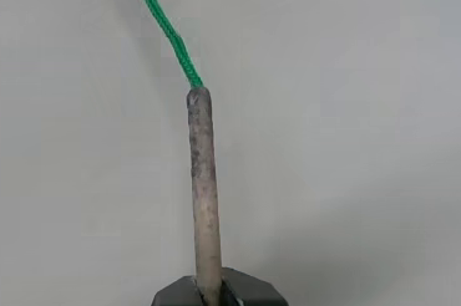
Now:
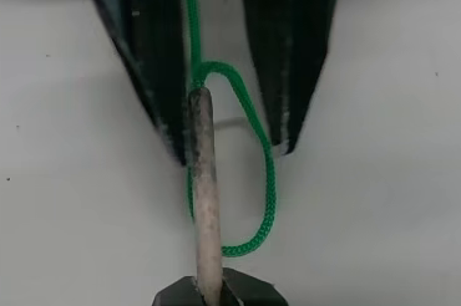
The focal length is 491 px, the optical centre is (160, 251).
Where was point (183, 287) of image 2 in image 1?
on the gripper
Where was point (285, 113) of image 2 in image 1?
moved
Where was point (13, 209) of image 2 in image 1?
out of view
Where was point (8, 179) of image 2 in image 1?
out of view
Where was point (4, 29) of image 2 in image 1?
out of view
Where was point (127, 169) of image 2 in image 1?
out of view
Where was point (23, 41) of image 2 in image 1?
out of view
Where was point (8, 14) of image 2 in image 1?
out of view
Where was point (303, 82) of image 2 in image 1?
out of view
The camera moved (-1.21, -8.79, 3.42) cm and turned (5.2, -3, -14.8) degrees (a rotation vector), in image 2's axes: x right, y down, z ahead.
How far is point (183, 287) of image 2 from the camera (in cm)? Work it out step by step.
Same point in image 1: it moves with the camera, so can't triangulate
Depth by eye: about 8.9 cm
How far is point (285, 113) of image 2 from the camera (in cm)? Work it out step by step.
Same point in image 1: it moved, so can't triangulate
Depth by eye: about 9.5 cm
